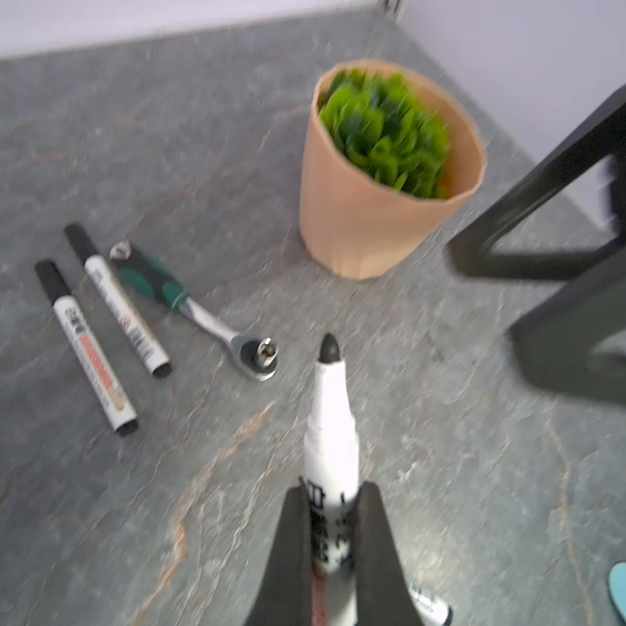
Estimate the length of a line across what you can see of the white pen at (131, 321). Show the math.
Real span ≈ 14.0 cm
Edge pixels: (68, 225), (166, 375)
Span in pixels = √((166 − 68)² + (375 − 225)²) = 179 px
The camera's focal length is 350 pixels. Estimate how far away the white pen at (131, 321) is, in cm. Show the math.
Depth = focal length × real span / span in pixels = 350 × 14.0 / 179 = 27.4 cm
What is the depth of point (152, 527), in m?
0.221
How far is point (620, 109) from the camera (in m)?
0.108
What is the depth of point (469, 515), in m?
0.276
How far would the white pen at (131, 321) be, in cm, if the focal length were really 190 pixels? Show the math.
Depth = focal length × real span / span in pixels = 190 × 14.0 / 179 = 14.9 cm
